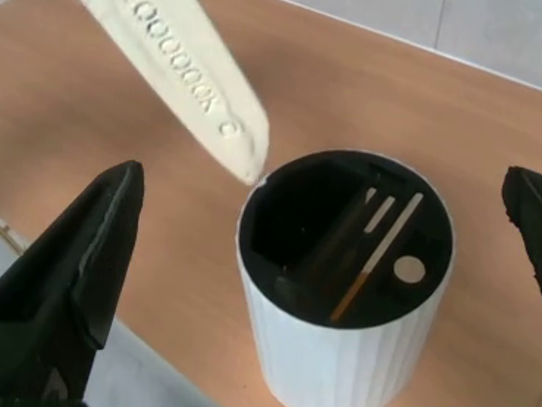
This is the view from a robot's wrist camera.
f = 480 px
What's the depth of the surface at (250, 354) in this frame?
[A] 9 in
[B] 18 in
[B] 18 in
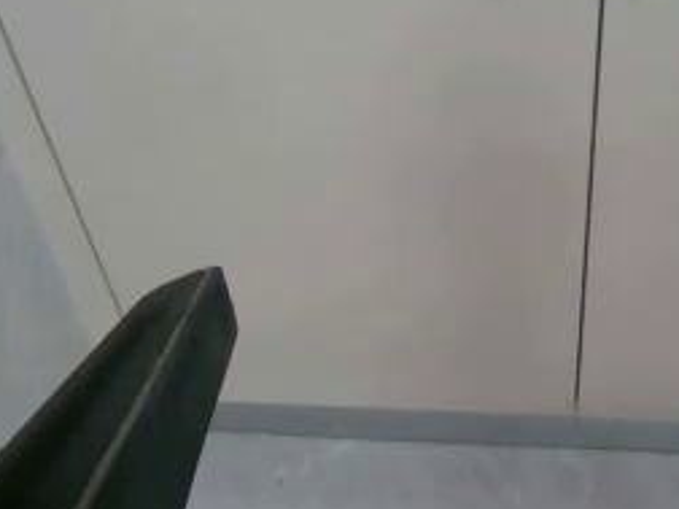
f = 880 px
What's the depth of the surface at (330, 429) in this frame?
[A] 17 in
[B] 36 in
[B] 36 in
